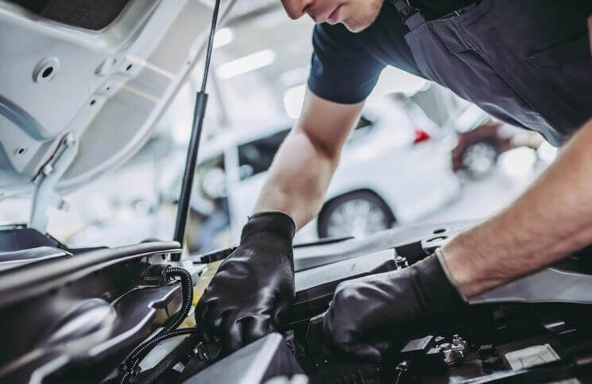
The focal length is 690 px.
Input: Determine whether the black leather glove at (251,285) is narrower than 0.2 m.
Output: Yep
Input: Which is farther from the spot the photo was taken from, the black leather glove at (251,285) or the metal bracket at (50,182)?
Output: metal bracket
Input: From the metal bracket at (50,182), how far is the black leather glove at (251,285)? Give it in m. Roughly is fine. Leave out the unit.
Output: 0.39
